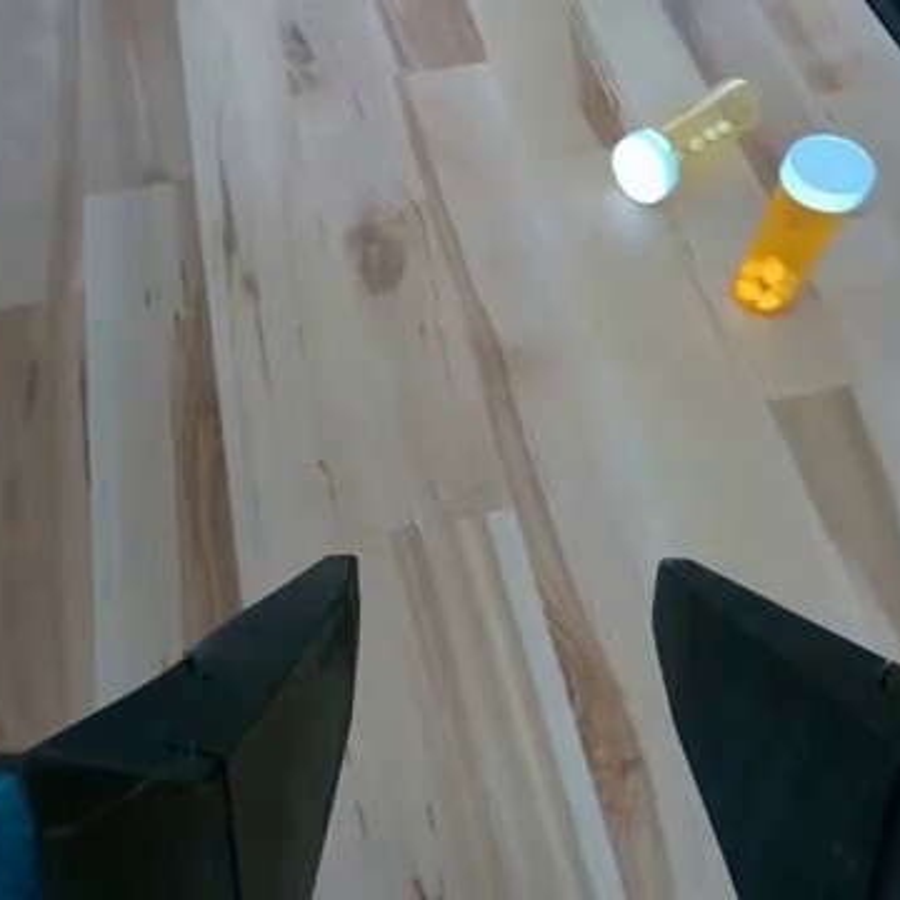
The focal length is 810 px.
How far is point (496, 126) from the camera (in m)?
0.340
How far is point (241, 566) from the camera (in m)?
0.251
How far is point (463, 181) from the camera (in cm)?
32.5
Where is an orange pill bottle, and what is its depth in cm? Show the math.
Location: (828, 166)
Endpoints: (742, 303), (850, 140)
Apparent size = sqrt((850 - 742)^2 + (303 - 140)^2) = 196 px
Actual size: about 6.4 cm
Depth = focal length * actual size / apparent size = 810 * 6.4 / 196 = 26.4 cm
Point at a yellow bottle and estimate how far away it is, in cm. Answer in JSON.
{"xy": [656, 151], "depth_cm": 30.0}
